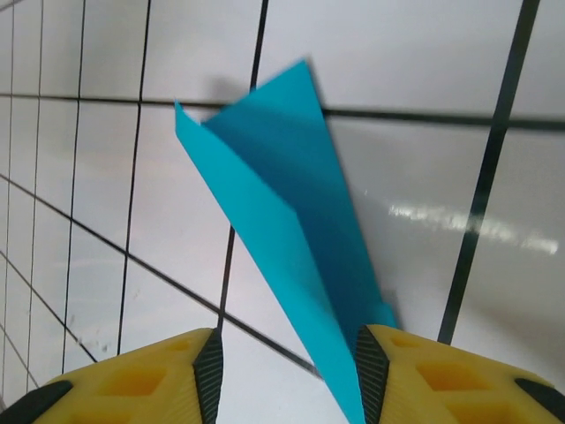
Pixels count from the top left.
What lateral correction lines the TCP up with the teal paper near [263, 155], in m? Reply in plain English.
Estimate: 0.010 m left.
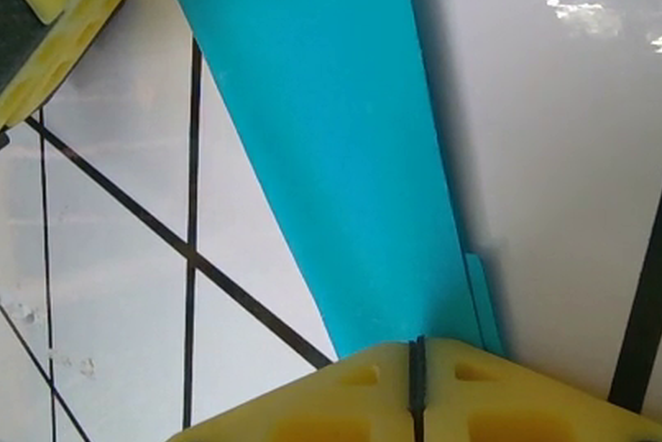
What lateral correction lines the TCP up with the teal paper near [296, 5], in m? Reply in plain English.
Estimate: 0.020 m left.
